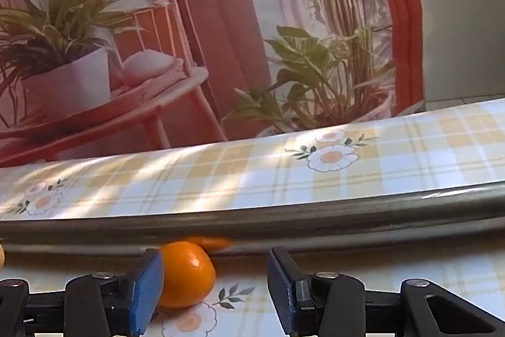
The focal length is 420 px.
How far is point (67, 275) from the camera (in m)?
0.265
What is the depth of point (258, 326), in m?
0.191
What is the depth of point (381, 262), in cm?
19.8
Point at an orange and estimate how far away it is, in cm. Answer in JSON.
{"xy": [189, 273], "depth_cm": 20.5}
